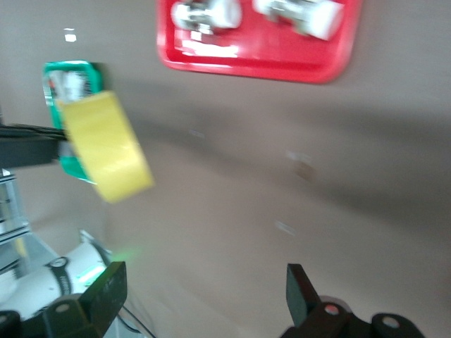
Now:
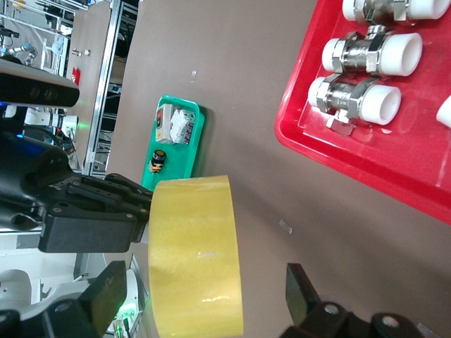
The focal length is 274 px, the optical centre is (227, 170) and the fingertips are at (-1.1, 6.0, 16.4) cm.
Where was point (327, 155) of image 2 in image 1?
[206, 64]
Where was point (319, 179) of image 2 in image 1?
[208, 86]
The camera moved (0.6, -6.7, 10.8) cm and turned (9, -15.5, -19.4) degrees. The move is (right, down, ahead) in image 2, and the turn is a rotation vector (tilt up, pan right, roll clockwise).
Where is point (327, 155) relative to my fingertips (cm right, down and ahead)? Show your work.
In image 1: (206, 64)
Lens distortion: small
Corrected for the turn = (206, 64) rotated by (-9, 15.5, 19.4) degrees = (308, 119)
Parallax in y = 119 − 155 = -36 px
Pixels from centre = 119 − 170 = -51 px
Depth = (focal length × move down − pixels from centre × move ahead) ÷ parallax = (274 × (-6.7) − (-51) × 10.8) ÷ (-36) = (-1835.8 − (-550.8)) ÷ (-36) = -1285 ÷ (-36) = 35.7 cm
Right of the camera = (x − centre x) × depth ÷ focal length = (327 − 227) × 35.7 ÷ 274 = 13.0 cm
Down from the camera = (y − centre y) × depth ÷ focal length = (155 − 170) × 35.7 ÷ 274 = -2.0 cm
From the fingertips = (right, down, depth) − fingertips = (13.0, -2.0, 35.7) − (-1.1, 6.0, 16.4) = (14.1, -8.0, 19.3) cm
Between the fingers? no
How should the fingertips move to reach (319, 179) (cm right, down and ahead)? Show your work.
In image 1: (208, 86)
Lens distortion: small
Corrected for the turn = (208, 86) rotated by (-9, 15.5, 19.4) degrees = (303, 140)
Parallax in y = 140 − 179 = -39 px
Pixels from centre = 140 − 170 = -30 px
Depth = (focal length × move down − pixels from centre × move ahead) ÷ parallax = (274 × (-6.7) − (-30) × 10.8) ÷ (-39) = (-1835.8 − (-324)) ÷ (-39) = -1511.8 ÷ (-39) = 38.8 cm
Right of the camera ≈ 13.1 cm
Down from the camera ≈ 1.4 cm
From the fingertips = (right, down, depth) − fingertips = (13.1, 1.4, 38.8) − (-1.1, 6.0, 16.4) = (14.2, -4.6, 22.4) cm
Between the fingers? no
